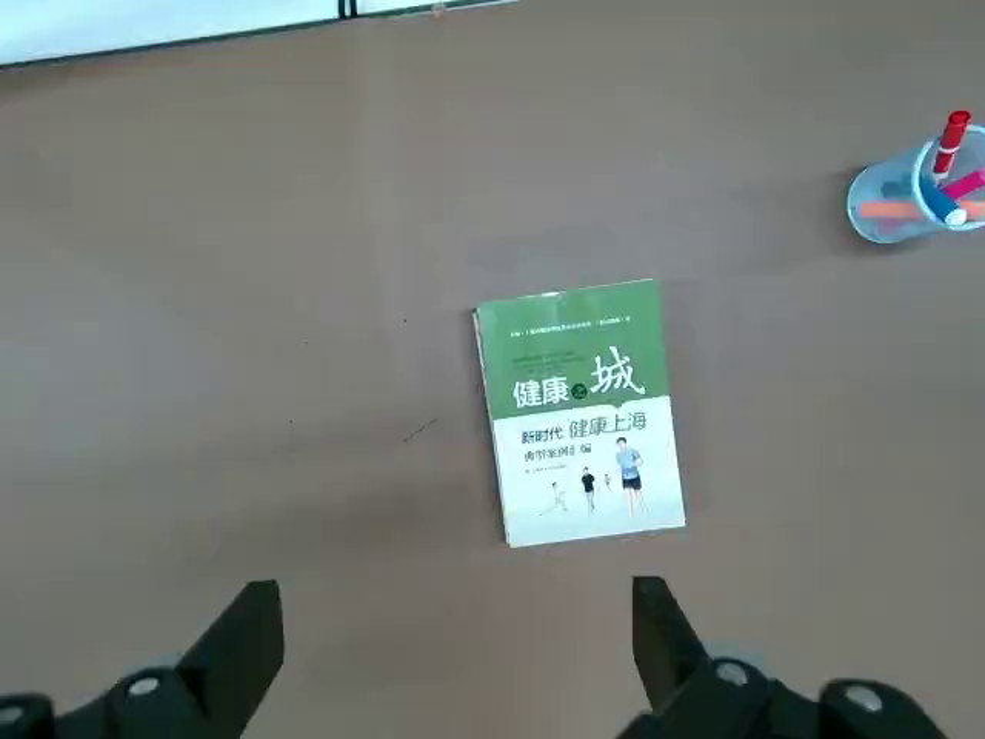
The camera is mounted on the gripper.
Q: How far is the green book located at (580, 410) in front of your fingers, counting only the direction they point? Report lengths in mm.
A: 418 mm
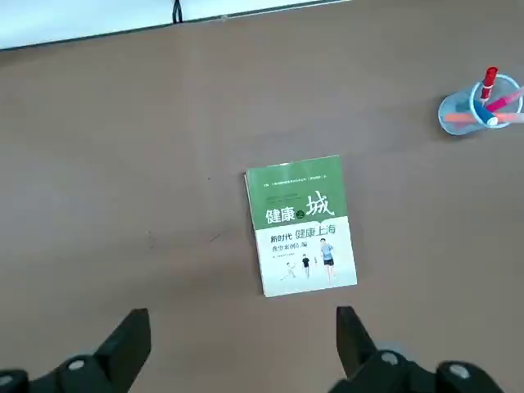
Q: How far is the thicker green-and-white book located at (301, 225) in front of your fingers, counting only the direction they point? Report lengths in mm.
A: 427 mm
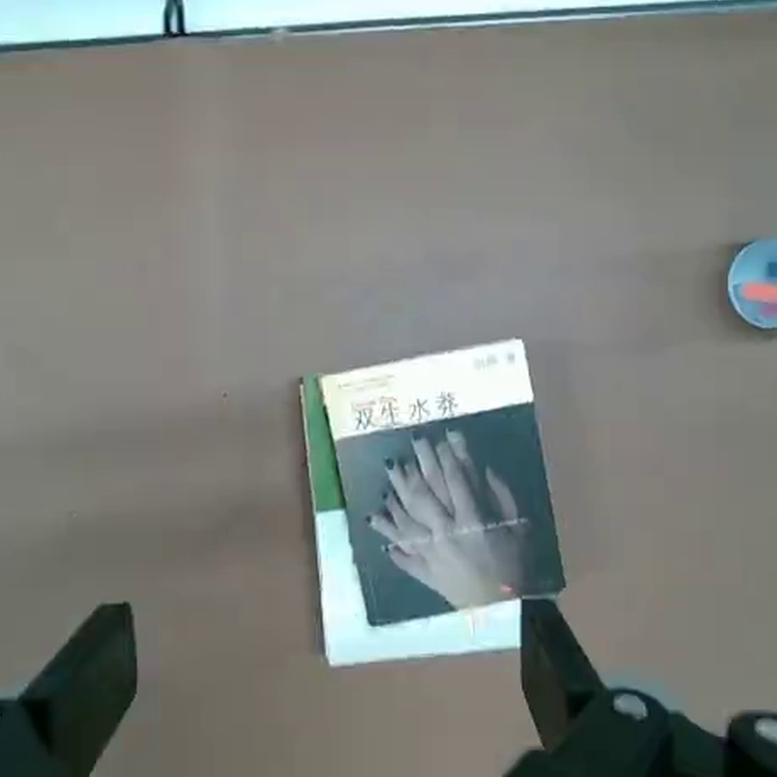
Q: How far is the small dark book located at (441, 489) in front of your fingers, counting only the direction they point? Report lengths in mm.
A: 368 mm
